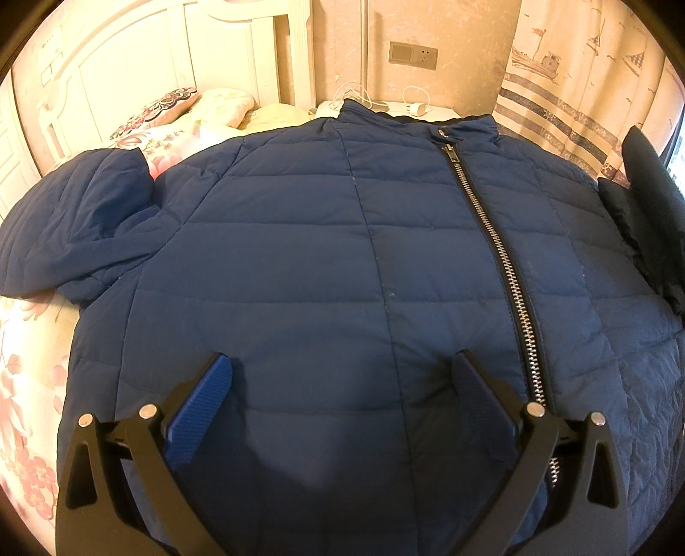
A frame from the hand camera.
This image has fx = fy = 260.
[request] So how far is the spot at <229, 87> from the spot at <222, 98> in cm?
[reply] They're about 13.3cm apart.
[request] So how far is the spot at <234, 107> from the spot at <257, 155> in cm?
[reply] They're about 66.8cm apart.
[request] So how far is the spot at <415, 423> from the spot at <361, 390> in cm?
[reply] They're about 2.5cm apart.
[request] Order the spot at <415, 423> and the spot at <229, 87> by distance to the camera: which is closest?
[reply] That's the spot at <415, 423>.
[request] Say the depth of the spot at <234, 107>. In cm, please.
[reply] Looks like 62.9cm.
